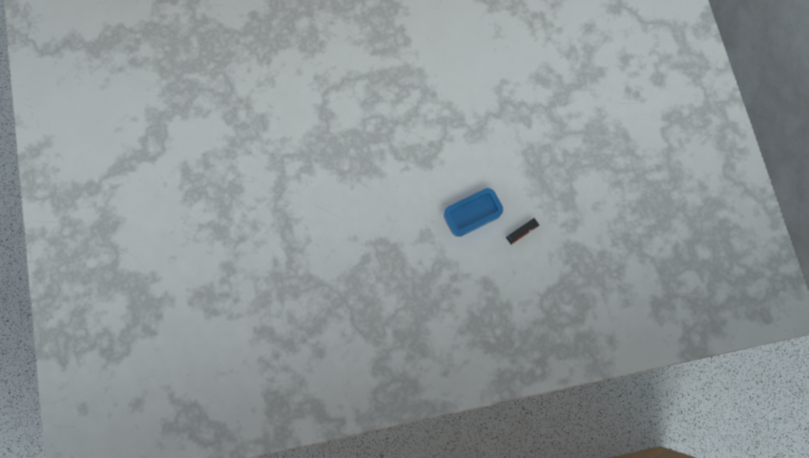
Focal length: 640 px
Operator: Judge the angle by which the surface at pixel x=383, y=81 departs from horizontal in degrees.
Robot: Roughly 0 degrees
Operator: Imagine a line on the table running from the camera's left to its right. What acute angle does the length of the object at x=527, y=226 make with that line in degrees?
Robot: Roughly 34 degrees
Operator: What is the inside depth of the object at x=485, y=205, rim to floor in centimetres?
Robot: Roughly 0.9 cm
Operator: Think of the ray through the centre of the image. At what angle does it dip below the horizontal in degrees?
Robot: Roughly 78 degrees
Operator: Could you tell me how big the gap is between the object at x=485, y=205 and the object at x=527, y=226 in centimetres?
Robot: Roughly 3.1 cm
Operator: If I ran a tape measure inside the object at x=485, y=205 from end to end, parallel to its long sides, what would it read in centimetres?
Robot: Roughly 7.0 cm
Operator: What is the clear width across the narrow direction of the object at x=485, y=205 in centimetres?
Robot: Roughly 3.2 cm
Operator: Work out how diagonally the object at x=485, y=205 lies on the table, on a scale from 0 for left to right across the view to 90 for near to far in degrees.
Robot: Roughly 26 degrees
